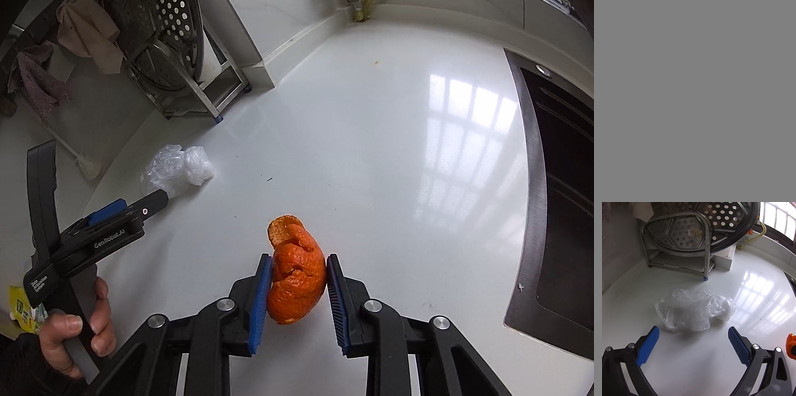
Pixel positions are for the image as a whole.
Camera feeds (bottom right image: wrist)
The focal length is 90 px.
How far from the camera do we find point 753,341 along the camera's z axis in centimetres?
13.3

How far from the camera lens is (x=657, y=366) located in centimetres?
10.4

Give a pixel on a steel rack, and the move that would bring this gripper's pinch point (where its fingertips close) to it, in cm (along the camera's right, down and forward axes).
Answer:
(677, 246), offset (-4.4, -17.1, 7.1)

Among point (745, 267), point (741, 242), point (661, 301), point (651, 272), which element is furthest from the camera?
point (741, 242)

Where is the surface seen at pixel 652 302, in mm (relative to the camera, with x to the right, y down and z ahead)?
(-102, 7, 183)

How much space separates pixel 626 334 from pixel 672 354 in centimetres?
10.4

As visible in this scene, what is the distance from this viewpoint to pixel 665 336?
139 mm

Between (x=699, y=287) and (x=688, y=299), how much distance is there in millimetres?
79

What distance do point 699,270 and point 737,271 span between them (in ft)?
0.448

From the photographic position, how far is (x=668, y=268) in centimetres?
26.6

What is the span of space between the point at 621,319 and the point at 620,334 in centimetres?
3.9

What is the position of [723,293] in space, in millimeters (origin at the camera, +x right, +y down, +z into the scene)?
(56, -11, 205)

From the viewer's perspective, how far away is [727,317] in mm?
144

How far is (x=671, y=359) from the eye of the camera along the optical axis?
11.5 cm

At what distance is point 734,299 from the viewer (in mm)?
196

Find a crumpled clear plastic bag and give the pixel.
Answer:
(693, 309)

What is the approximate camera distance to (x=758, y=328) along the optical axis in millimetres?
150

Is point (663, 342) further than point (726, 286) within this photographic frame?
No

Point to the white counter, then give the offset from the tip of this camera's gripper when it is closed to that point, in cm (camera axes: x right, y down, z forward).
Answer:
[693, 366], offset (0.2, 6.1, -1.9)

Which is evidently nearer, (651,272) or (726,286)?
(726,286)
